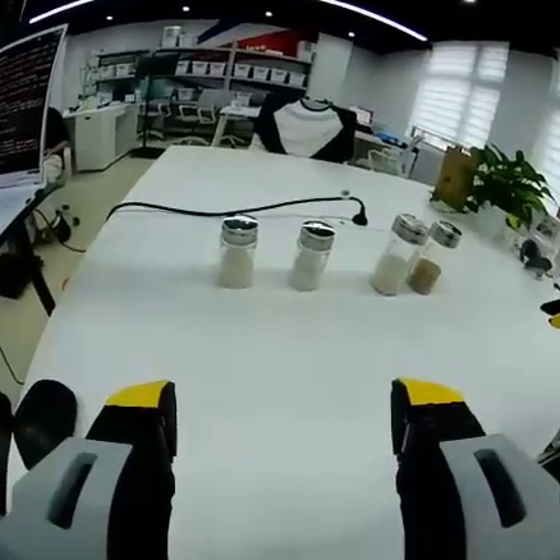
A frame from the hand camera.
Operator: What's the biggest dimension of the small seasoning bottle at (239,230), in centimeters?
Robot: 9.5 centimeters
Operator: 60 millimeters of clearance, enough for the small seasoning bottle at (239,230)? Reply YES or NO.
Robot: YES
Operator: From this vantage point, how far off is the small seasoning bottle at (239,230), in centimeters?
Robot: 30.7 centimeters
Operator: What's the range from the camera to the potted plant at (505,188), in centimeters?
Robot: 70.5 centimeters
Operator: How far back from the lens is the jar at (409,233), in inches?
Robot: 13.6 inches
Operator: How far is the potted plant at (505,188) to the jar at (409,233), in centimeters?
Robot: 75.7 centimeters
